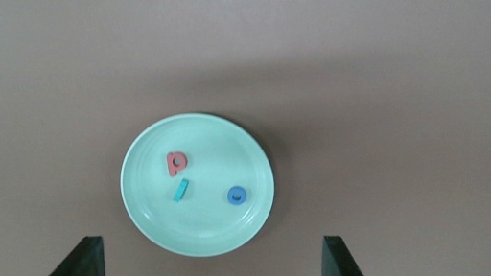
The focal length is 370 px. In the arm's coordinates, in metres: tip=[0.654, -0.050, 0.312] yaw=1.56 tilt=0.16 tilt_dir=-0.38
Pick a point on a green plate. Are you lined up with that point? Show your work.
Green plate: pixel (203, 224)
Where the gripper would land: (244, 93)
Gap right in the image ≈ -0.059 m
Gap up in the image ≈ -0.182 m
Image right, in the arm's axes = (cos(yaw), sin(yaw)) = (cos(1.56), sin(1.56)) = (0.011, 1.000)
Image up, in the arm's axes = (-sin(yaw), cos(yaw)) = (-1.000, 0.011)
Move = gap right × image right + gap up × image up = -0.059 × (0.011, 1.000) + (-0.182) × (-1.000, 0.011) = (0.181, -0.061) m
New position = tip + move = (0.654, -0.050) + (0.181, -0.061) = (0.835, -0.111) m
Distance to move = √(0.181² + (-0.061)²) = 0.191 m
Lined up (within 0.02 m)? 0.191 ≥ 0.02, so no
